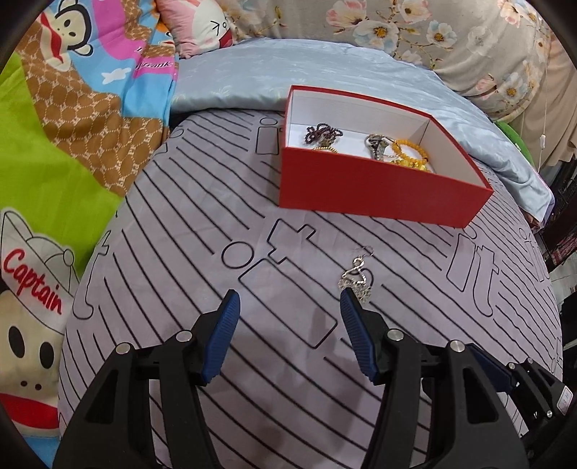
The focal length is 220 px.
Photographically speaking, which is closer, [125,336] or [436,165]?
[125,336]

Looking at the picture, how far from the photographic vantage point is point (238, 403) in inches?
4.31

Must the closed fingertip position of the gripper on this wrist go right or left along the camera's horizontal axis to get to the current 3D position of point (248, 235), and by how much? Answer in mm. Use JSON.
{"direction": "left", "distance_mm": 33}

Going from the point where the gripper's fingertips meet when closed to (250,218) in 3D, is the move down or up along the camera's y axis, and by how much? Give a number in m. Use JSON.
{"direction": "up", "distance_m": 0.049}

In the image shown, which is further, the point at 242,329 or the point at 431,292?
the point at 431,292

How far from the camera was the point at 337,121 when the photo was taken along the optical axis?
11.75 inches

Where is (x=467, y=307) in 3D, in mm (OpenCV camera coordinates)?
(172, 70, 153)

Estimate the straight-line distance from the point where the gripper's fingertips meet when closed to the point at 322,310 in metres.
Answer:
0.04

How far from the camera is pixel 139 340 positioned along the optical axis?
122 mm

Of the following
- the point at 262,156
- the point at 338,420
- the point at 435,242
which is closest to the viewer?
the point at 338,420

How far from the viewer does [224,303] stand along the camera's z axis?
0.10 metres

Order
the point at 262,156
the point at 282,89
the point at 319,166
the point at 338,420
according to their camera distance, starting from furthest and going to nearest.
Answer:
the point at 282,89
the point at 262,156
the point at 319,166
the point at 338,420

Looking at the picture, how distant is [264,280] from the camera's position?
16.2 cm

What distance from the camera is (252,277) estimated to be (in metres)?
0.16

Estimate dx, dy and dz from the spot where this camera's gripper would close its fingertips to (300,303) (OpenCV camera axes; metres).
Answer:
(0.009, 0.015, 0.023)

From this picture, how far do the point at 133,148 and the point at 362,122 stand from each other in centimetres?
36.1

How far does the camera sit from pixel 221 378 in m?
0.12

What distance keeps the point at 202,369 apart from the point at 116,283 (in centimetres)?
14.1

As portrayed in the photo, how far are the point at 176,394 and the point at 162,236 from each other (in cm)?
15.6

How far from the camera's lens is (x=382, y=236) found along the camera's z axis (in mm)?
193

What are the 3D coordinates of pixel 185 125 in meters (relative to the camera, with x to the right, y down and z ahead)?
(-0.162, -0.171, 0.293)

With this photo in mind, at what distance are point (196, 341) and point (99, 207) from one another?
253mm

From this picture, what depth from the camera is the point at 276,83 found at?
0.33 meters

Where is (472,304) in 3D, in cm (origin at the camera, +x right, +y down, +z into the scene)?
(18.1, 6.9, 15.4)

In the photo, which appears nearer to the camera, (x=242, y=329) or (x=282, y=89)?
(x=242, y=329)

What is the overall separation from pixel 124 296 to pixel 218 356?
0.12 metres

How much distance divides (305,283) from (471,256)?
0.20 metres
